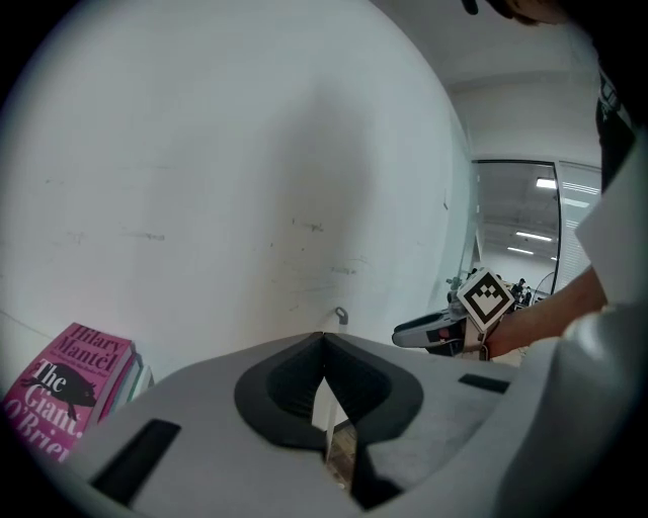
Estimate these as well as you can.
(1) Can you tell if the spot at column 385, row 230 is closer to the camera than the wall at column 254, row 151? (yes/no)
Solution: no
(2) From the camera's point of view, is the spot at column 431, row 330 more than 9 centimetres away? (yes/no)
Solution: yes
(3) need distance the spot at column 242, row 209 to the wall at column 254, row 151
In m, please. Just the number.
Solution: 0.102
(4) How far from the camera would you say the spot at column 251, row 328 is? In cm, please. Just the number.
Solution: 27.2
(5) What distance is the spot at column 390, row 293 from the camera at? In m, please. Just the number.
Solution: 0.518
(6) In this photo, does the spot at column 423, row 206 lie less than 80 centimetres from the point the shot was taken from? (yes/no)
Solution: yes
